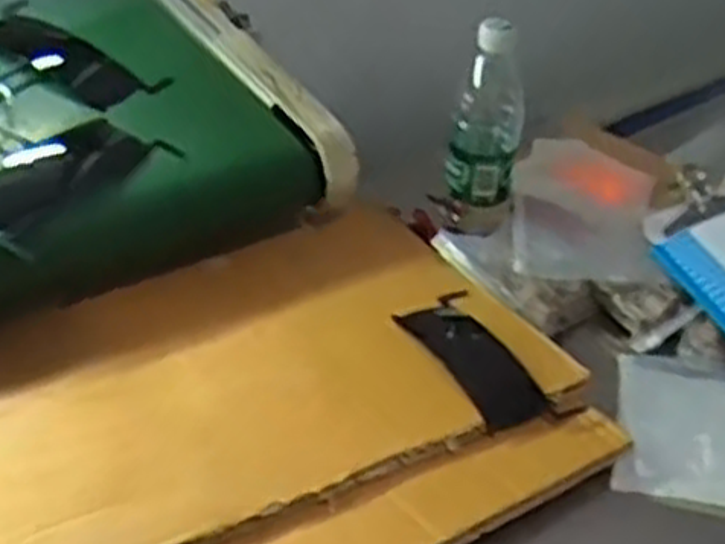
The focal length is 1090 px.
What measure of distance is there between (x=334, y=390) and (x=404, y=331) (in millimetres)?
98

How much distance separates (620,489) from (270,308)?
0.342 m

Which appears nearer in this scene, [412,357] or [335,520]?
[335,520]

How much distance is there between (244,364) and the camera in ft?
2.677

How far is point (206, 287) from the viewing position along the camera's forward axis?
0.957 m

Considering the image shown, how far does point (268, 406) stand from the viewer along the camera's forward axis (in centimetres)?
78.5

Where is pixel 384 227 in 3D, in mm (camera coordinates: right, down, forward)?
(20, -40, 997)

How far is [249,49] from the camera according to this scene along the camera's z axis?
3.447 feet

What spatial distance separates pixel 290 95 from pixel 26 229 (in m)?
0.282

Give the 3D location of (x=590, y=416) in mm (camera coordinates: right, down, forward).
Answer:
(172, 109, 815)

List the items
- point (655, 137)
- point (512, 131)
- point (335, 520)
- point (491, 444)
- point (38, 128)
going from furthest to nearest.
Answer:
point (655, 137)
point (512, 131)
point (38, 128)
point (491, 444)
point (335, 520)

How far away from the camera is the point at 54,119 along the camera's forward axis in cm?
92.4

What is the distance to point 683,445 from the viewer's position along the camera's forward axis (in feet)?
2.586

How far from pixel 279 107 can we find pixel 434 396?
1.060ft

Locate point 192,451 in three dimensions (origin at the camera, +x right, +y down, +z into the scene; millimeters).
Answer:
(-114, 121, 741)

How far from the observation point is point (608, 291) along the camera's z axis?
956mm

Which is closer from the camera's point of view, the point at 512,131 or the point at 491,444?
the point at 491,444

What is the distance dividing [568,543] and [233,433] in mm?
247

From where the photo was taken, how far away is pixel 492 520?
0.741 meters

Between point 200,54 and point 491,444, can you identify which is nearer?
point 491,444

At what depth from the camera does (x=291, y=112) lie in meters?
0.991

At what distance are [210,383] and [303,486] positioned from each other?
11.2cm

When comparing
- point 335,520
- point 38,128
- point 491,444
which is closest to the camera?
point 335,520
